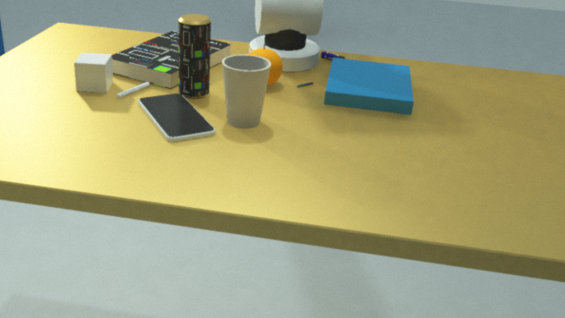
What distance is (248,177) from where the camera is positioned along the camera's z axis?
824mm

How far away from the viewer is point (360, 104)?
1053 mm

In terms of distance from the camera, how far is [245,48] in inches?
51.38

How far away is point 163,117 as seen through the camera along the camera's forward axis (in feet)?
3.119

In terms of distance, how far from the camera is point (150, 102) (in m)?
0.998

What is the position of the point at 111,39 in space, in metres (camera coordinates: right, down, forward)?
(-0.365, -0.255, 1.297)

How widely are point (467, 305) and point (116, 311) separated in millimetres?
1030

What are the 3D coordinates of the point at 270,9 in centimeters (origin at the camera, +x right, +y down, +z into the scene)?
(-2.2, -27.7, 114.1)

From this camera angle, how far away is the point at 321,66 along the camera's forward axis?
4.058ft

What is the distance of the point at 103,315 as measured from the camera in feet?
5.591

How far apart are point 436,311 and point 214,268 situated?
67.6 cm

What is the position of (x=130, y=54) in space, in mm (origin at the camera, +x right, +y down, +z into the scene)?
(-281, -194, 1134)

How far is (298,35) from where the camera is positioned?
1.189 metres

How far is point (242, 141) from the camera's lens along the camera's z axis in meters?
0.915

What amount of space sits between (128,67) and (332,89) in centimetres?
36.7

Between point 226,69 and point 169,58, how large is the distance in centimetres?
25.4

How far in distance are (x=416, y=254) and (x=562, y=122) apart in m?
0.494
